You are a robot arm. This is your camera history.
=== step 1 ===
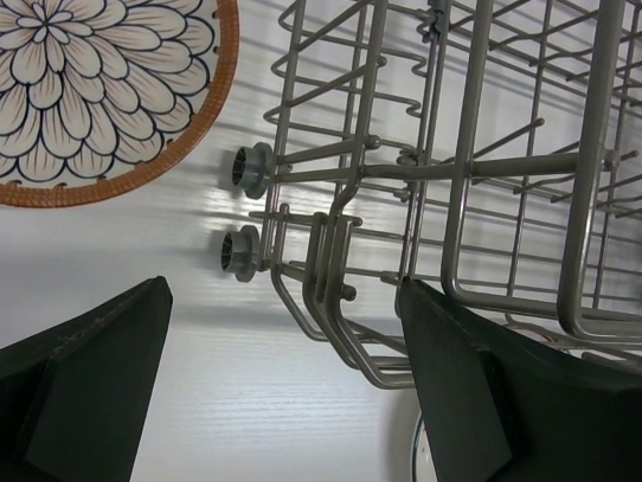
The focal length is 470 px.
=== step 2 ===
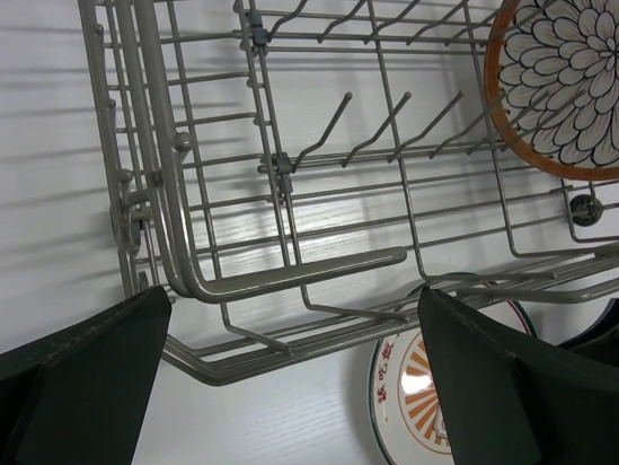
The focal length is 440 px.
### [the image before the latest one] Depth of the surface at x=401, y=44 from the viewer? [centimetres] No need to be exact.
35 centimeters

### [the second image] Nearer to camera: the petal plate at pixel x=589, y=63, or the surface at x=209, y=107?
the surface at x=209, y=107

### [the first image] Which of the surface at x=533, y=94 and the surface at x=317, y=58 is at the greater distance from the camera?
the surface at x=533, y=94

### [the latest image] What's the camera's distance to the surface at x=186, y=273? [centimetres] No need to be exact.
10 centimeters

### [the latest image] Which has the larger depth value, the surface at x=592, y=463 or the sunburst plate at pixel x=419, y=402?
the sunburst plate at pixel x=419, y=402

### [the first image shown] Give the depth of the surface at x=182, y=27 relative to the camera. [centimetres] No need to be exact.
27 centimeters

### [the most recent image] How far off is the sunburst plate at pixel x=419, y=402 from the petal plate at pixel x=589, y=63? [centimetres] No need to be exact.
34 centimeters

